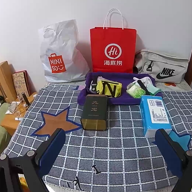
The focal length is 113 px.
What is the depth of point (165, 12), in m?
0.476
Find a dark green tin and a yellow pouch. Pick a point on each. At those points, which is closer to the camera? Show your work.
Dark green tin: at (94, 112), depth ~ 34.9 cm
Yellow pouch: at (110, 88), depth ~ 48.8 cm
Depths: 34.9 < 48.8
Closer to the camera: dark green tin
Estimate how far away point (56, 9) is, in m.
0.451
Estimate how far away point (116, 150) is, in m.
0.314
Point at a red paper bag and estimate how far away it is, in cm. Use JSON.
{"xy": [113, 51], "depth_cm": 53.8}
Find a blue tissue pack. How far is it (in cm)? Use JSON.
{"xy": [155, 114], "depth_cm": 35.5}
